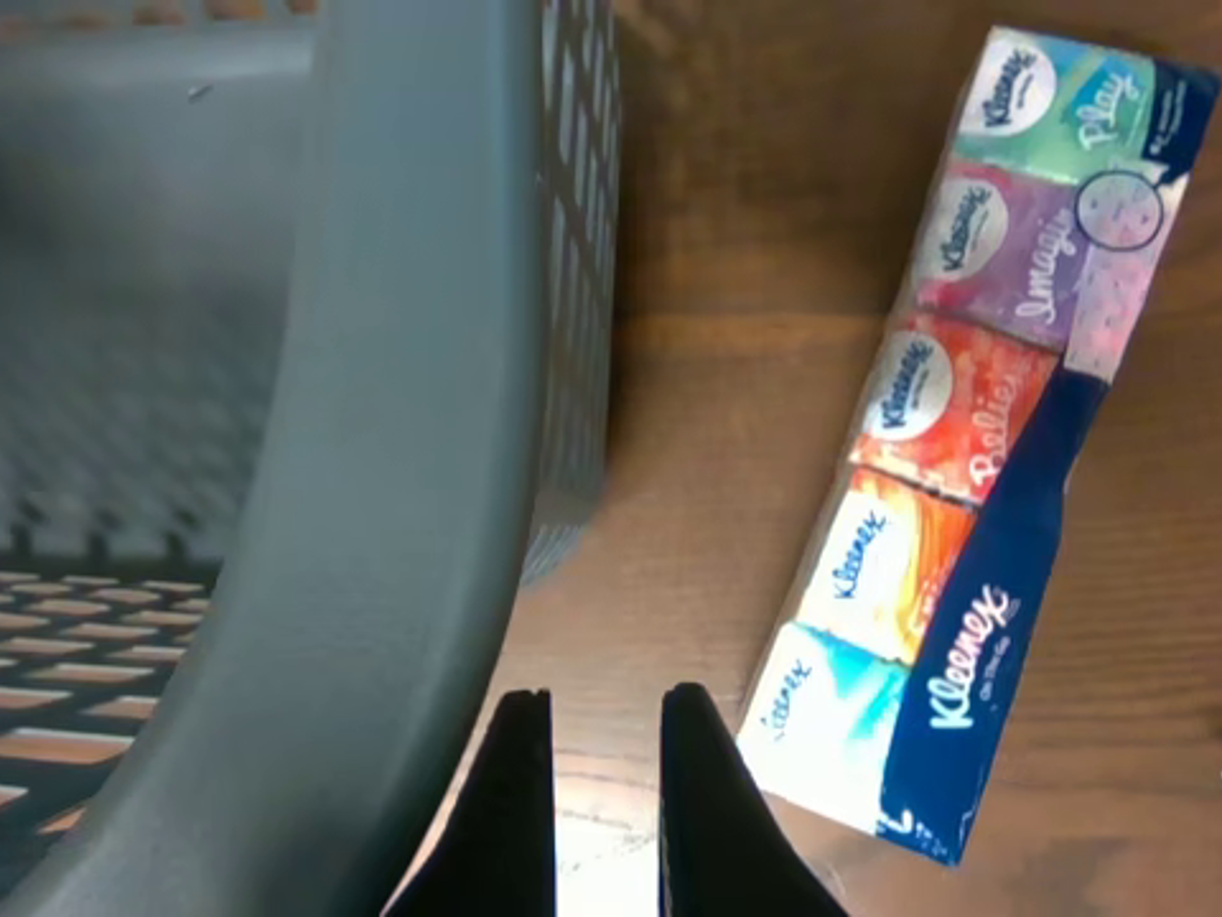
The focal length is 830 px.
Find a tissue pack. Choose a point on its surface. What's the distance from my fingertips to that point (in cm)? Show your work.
Where the fingertips would meet: at (614, 758), depth ≈ 9.5 cm
Tissue pack: at (968, 485), depth ≈ 25.3 cm
Ahead = object depth − fingertip depth = 25.3 − 9.5 = 15.8 cm
Right of the fingertips ≈ 10.8 cm
Down from the fingertips ≈ -2.5 cm
Total distance = √(ahead² + right² + down²) = √(15.8² + 10.8² + (-2.5)²) = 19.3 cm
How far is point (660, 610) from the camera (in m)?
0.326
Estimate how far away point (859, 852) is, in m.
0.301
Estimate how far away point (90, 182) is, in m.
0.360
